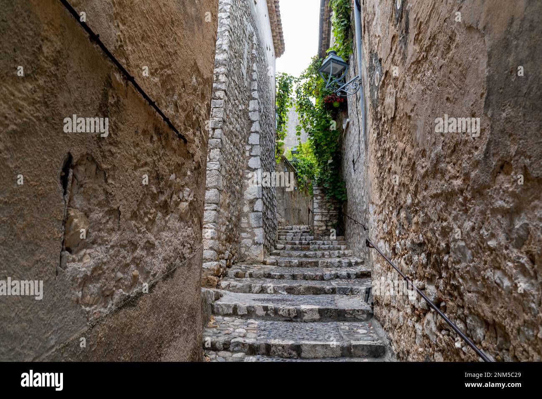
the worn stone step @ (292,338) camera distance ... 4.01 m
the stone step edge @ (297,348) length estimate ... 1.66 m
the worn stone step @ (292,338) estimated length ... 1.71 m
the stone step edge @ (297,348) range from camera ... 3.79 m
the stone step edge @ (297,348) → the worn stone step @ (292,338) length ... 0.23 m
